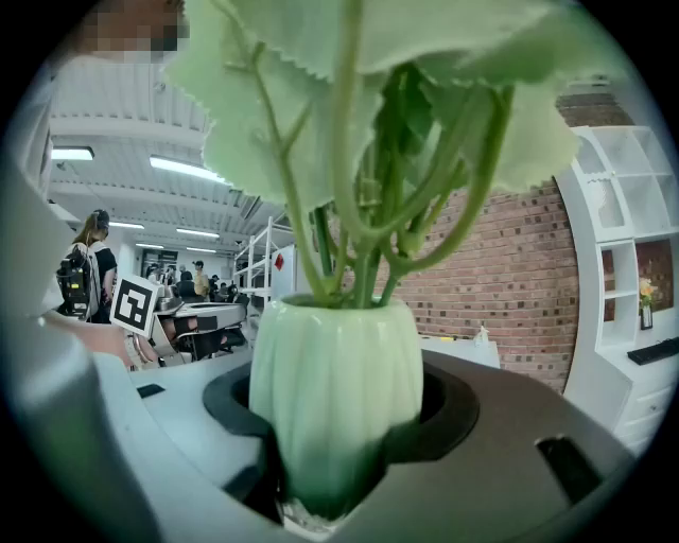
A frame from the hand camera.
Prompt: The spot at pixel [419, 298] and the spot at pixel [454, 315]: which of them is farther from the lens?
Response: That would be the spot at pixel [419, 298].

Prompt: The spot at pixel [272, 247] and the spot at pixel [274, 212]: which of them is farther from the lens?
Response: That would be the spot at pixel [274, 212].

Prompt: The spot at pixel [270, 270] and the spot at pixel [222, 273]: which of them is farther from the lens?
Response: That would be the spot at pixel [222, 273].

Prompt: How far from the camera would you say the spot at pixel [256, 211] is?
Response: It's 2.85 meters away.

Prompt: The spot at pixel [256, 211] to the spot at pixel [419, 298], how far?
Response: Approximately 3.14 meters.

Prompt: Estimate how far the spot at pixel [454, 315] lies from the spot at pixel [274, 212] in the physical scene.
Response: Somewhere around 3.21 meters.

